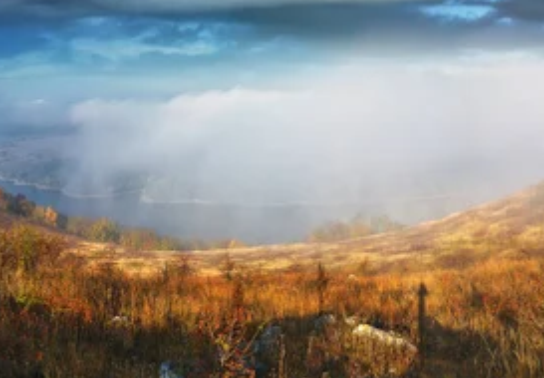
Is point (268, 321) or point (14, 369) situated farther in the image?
point (268, 321)

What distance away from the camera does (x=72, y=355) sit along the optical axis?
6.89 m

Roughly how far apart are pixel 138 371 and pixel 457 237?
23.5 m

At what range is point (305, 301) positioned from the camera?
1243 centimetres

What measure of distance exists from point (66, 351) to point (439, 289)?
10.7 meters

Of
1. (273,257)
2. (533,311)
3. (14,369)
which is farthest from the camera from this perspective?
(273,257)

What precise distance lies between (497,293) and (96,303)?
9.45m

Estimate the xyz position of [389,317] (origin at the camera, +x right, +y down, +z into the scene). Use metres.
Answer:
(2.29, 2.51, 11.60)

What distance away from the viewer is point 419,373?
8164 mm

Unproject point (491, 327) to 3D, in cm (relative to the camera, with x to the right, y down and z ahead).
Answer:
(398, 253, 1082)

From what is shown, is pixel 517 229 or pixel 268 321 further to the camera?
pixel 517 229

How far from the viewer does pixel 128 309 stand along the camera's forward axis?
9.82 metres

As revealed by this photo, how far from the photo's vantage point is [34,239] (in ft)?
40.8

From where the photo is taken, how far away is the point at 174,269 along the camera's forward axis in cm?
1582

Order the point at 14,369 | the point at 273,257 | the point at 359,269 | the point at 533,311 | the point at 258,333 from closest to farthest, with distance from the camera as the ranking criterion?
the point at 14,369 < the point at 258,333 < the point at 533,311 < the point at 359,269 < the point at 273,257

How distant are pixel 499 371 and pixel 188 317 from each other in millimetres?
4641

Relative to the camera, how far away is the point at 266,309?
11.4 m

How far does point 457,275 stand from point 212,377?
13278mm

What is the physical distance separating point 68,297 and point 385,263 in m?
16.4

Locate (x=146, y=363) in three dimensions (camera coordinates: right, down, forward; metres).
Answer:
(-1.55, 2.16, 7.36)

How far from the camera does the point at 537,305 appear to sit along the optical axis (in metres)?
12.3

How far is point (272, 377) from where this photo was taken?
7314mm

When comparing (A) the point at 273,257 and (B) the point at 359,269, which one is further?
(A) the point at 273,257
